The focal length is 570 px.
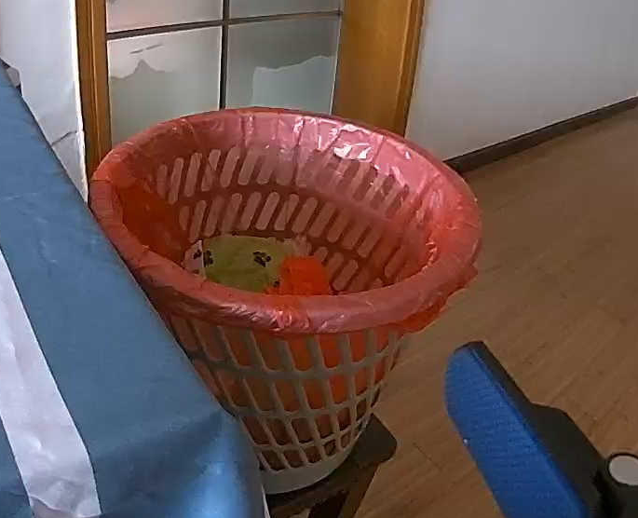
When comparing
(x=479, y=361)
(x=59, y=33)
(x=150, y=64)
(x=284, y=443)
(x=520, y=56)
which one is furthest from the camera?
(x=520, y=56)

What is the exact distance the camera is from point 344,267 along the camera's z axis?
57.8cm

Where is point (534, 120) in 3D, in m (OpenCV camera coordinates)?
(0.985, -0.583, 2.410)

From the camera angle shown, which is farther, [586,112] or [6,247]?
[586,112]

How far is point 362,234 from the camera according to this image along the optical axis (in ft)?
1.811

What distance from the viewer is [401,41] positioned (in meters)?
1.622

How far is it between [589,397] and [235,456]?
1294 millimetres

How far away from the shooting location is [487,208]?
199.0 centimetres

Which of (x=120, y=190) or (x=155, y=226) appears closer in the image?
(x=120, y=190)

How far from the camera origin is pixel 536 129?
2.478m

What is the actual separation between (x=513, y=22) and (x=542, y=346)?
1.224 meters

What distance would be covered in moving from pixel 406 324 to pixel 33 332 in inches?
8.42

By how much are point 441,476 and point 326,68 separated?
1.353 metres

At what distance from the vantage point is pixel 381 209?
52.7cm

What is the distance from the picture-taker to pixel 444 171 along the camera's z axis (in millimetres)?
455

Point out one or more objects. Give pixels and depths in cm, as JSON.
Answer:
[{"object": "shiny wooden floor", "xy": [611, 272], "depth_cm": 175.3}, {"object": "perforated plastic basket", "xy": [304, 374], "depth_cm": 36.8}]

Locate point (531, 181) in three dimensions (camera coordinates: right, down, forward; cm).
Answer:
(87.7, -29.1, 223.0)

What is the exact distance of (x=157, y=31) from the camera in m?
1.422
